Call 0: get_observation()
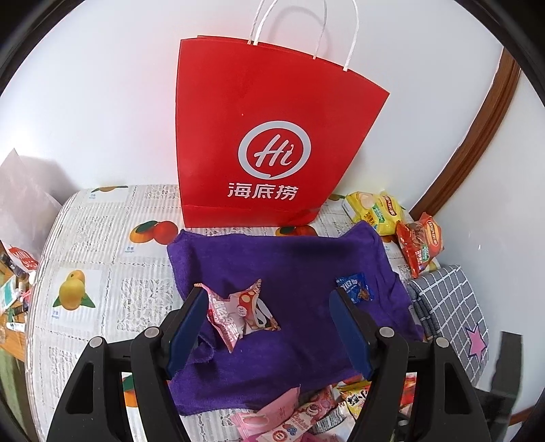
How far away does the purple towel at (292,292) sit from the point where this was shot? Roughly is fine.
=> 28 cm
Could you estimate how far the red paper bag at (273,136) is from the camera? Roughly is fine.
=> 21 cm
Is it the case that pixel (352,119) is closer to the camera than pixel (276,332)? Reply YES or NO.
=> YES
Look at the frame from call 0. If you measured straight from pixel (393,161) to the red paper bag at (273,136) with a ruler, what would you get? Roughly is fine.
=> 37 cm
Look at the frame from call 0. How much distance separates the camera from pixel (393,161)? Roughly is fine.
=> 42 cm
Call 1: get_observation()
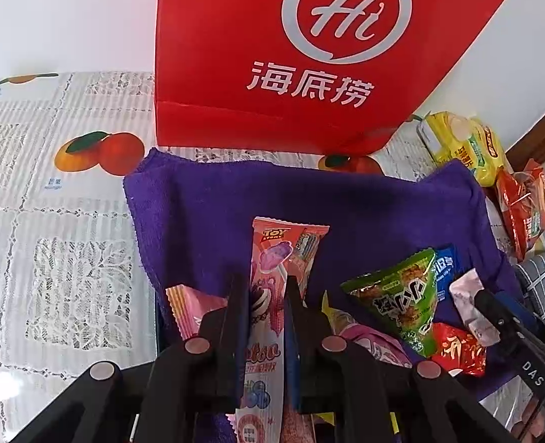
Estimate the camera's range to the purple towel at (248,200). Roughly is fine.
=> 22 cm
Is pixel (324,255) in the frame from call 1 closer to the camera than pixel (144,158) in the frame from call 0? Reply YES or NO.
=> YES
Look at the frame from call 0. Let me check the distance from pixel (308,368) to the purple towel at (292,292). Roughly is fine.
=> 11 cm
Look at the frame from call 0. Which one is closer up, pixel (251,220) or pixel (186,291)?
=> Pixel (186,291)
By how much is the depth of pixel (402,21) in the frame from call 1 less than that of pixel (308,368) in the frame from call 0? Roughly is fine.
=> 7 cm
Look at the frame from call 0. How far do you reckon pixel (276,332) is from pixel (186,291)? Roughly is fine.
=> 12 cm
